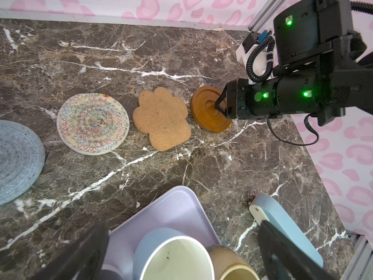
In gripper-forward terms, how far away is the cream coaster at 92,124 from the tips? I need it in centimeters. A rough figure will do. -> about 18 cm
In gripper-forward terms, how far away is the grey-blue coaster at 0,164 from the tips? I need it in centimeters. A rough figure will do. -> about 11 cm
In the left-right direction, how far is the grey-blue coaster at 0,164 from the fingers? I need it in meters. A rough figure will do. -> 0.23 m to the left
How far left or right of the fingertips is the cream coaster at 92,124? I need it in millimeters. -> 145 mm to the left
